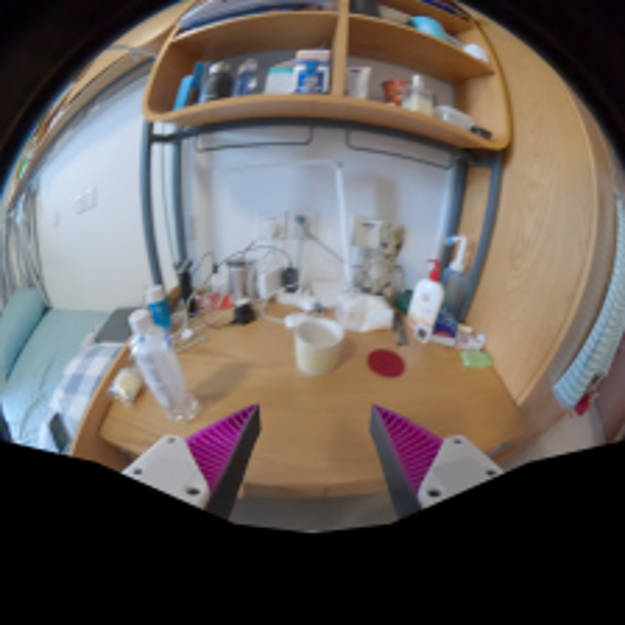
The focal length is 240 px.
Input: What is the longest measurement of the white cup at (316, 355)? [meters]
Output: Roughly 0.112 meters at its longest.
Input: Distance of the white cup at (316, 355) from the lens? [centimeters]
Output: Close to 43.1 centimeters.
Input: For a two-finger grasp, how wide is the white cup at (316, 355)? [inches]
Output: Close to 2.9 inches.
